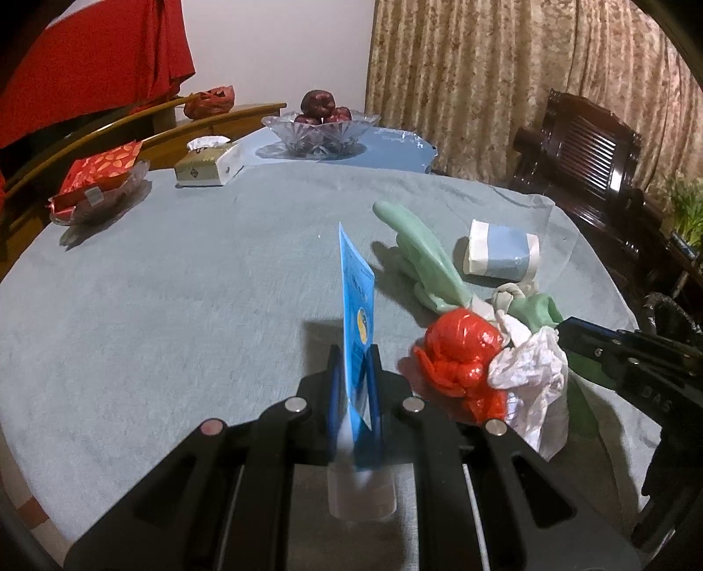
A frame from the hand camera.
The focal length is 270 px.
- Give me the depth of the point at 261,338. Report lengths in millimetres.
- In camera coordinates, the point at 261,338 has a depth of 192 mm.
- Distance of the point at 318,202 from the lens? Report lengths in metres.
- The estimated depth of the point at 318,202 from the camera is 0.352 m.
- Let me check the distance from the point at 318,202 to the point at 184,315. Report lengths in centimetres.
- As the crow flies, the point at 318,202 to the point at 184,315 is 22.8 cm.
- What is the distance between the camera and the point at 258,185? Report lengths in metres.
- Measured from the camera, the point at 258,185 is 0.401 m away.
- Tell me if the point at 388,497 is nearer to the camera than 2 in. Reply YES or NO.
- NO
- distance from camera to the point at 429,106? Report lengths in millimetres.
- In camera coordinates, the point at 429,106 has a depth of 1761 mm.
